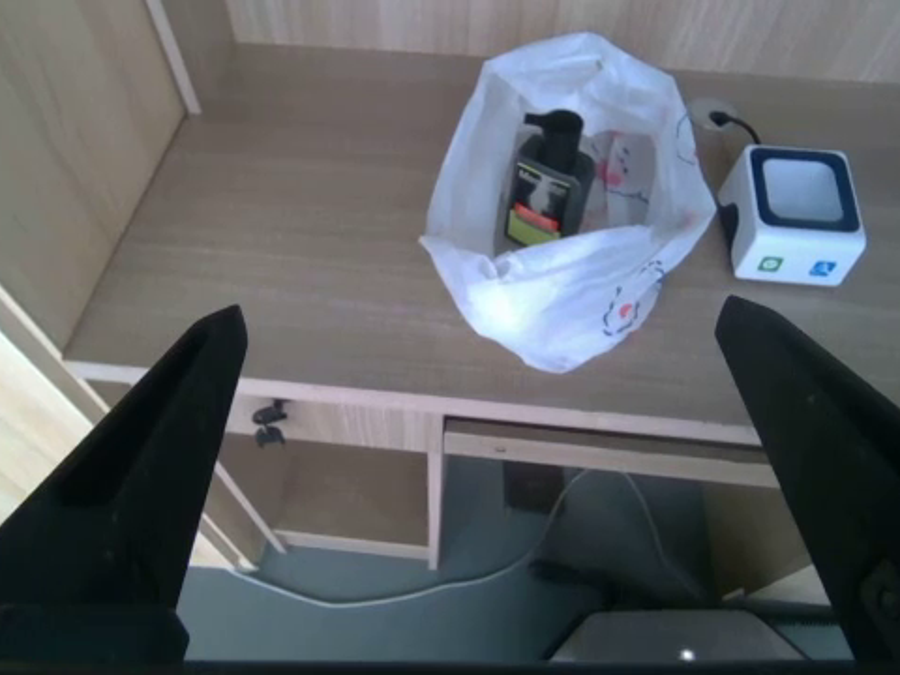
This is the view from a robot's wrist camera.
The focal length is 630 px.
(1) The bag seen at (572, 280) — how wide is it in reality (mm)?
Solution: around 220 mm
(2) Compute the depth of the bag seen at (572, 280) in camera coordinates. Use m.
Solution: around 0.436 m
